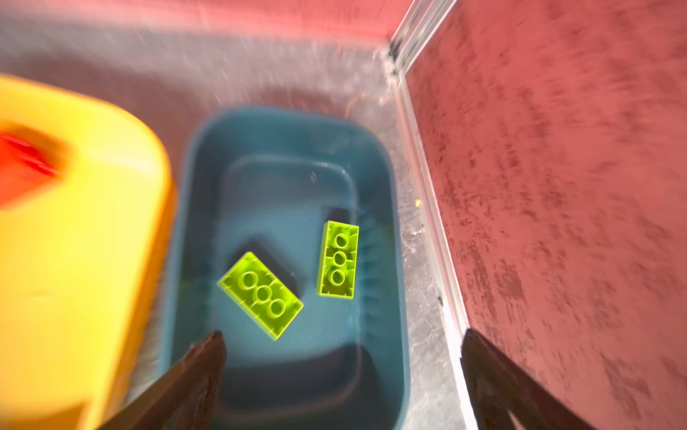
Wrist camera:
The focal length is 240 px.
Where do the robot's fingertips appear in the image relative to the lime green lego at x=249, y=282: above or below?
Below
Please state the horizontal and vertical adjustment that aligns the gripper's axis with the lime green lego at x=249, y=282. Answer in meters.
Left 0.073 m, down 0.054 m
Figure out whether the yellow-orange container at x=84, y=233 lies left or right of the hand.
Left
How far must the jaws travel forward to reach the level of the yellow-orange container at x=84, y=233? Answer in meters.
0.102 m
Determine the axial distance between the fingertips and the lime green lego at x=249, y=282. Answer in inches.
3.6 in
